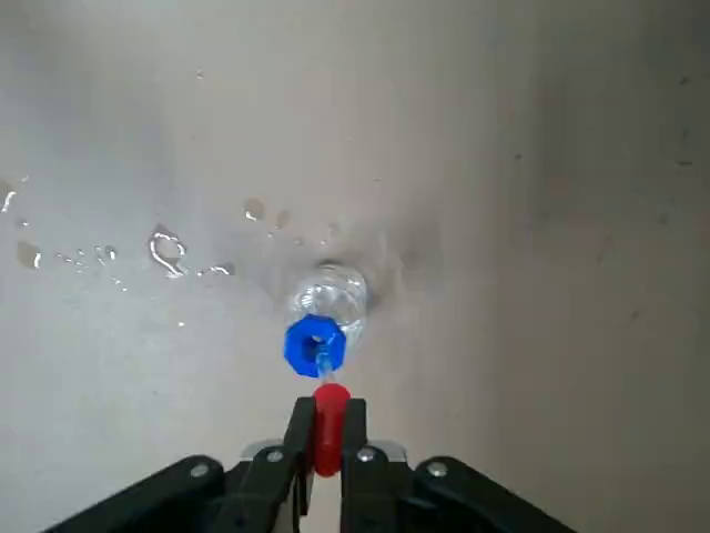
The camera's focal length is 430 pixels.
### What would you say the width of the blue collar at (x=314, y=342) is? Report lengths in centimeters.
3.4 cm

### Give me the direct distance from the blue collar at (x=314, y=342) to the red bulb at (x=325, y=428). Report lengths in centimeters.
10.6 cm

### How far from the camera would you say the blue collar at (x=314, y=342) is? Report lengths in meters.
0.243 m

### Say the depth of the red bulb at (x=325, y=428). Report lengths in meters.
0.139 m

